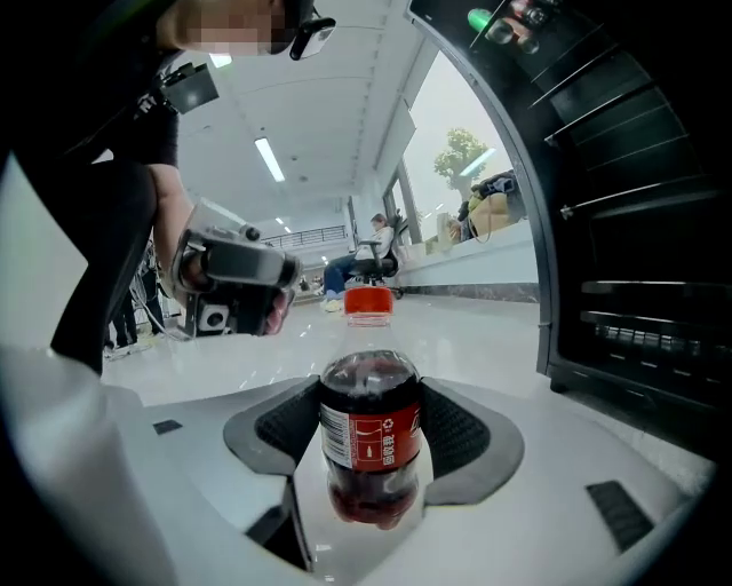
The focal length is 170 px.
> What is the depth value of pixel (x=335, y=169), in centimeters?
336.7
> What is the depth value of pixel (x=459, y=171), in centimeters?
123.4
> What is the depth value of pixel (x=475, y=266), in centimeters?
97.3
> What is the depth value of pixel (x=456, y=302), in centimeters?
105.5
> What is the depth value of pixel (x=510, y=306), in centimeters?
68.1
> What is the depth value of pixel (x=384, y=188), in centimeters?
283.8
